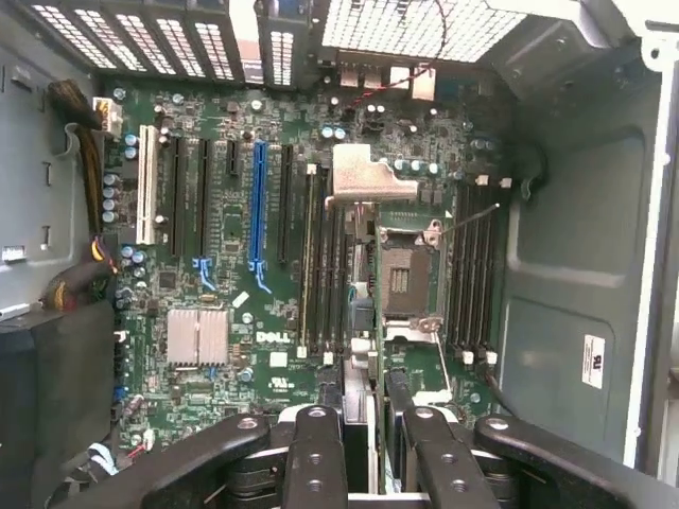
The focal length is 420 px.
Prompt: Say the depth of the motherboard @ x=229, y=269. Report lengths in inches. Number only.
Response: 12.7

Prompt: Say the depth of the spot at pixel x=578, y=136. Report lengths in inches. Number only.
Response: 10.6

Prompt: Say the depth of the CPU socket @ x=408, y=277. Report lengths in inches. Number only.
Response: 13.3

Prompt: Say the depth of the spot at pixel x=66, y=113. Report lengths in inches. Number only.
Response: 10.4

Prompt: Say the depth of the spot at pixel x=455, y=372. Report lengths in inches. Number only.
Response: 13.8

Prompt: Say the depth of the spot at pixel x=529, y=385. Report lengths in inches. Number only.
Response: 12.7

